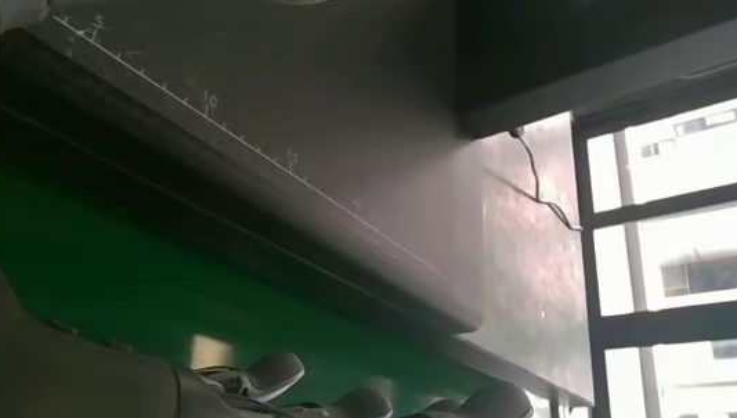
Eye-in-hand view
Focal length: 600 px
Q: which one is more distant the spot at x=180, y=276 or the spot at x=262, y=87
A: the spot at x=180, y=276
Q: What is the distance between the camera and the spot at x=510, y=54, in inches?
A: 16.1 in
Q: depth check: the spot at x=299, y=107 vs the spot at x=213, y=147, which is farther
A: the spot at x=299, y=107
Q: How far back from the lens is the spot at x=285, y=170, in inches?
A: 10.8 in
